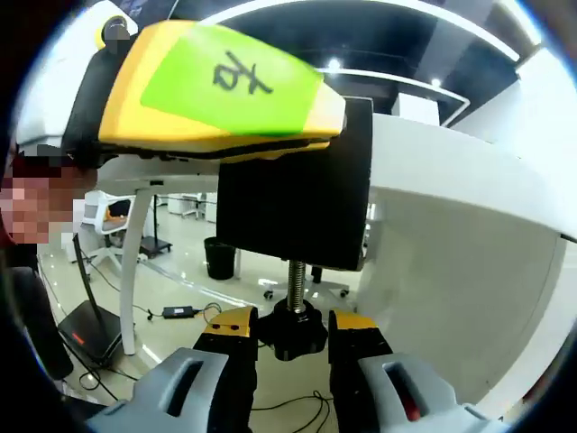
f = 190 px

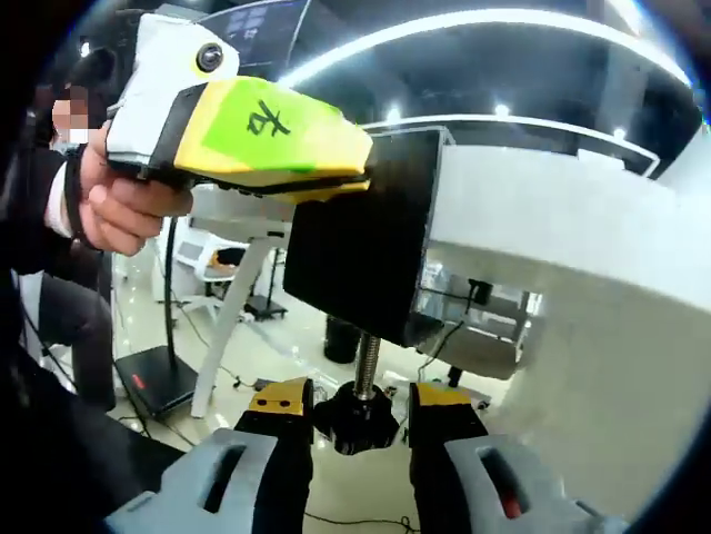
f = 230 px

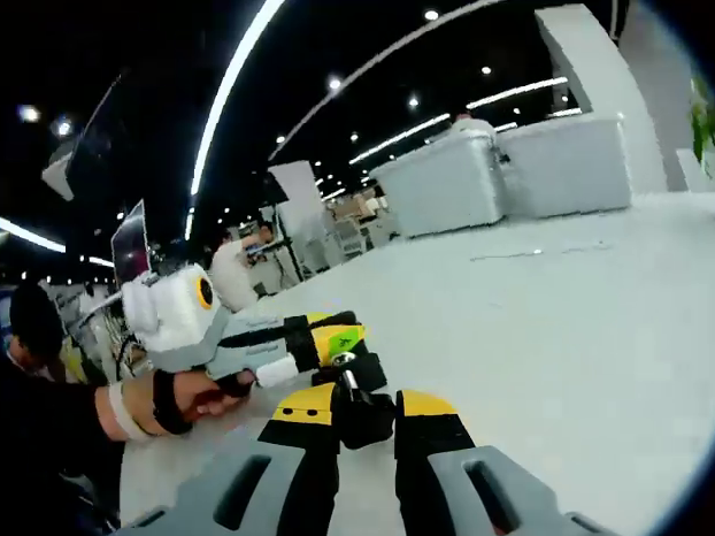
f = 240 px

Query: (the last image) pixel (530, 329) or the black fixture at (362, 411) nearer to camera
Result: The black fixture at (362, 411)
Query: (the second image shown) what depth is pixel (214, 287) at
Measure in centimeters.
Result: 150.0 centimeters
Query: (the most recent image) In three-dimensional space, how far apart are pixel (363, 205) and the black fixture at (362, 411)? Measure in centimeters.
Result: 425.6 centimeters
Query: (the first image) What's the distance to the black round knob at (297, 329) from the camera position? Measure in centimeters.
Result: 8.3 centimeters
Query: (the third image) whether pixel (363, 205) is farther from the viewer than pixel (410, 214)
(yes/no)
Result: Yes
